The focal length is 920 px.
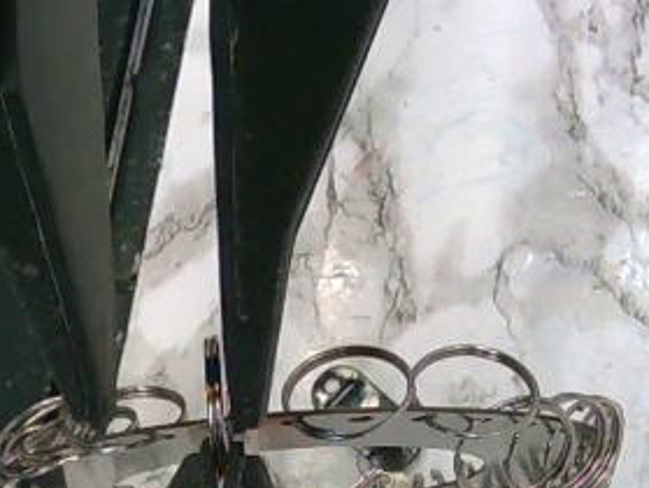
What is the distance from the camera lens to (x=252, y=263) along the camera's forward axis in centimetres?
11.3

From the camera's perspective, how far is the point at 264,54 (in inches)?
3.66

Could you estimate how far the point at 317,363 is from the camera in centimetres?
33.8

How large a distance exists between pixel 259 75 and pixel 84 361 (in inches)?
2.03

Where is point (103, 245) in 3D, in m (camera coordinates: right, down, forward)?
(-0.033, 0.000, 0.134)

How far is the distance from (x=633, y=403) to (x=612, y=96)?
4.72 inches

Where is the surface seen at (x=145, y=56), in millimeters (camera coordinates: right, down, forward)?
(-82, -85, 426)

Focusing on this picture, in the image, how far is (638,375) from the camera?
0.319m

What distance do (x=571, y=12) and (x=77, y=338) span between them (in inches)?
12.19

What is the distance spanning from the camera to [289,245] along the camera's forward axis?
0.112m

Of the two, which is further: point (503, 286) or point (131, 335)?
point (131, 335)

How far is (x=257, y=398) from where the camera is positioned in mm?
129

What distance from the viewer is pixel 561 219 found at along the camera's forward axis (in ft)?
1.143

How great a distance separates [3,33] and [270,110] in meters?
0.028

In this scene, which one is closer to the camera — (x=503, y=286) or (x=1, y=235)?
(x=1, y=235)

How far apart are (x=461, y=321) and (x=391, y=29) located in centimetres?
13.3

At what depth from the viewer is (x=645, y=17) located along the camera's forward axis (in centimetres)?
37.3

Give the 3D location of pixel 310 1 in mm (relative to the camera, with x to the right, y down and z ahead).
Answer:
(-1, -22, 89)

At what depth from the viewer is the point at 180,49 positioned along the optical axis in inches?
16.67

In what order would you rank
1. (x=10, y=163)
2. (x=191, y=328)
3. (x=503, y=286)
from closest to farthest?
(x=10, y=163) < (x=503, y=286) < (x=191, y=328)

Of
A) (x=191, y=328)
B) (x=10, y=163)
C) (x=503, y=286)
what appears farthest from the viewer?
(x=191, y=328)
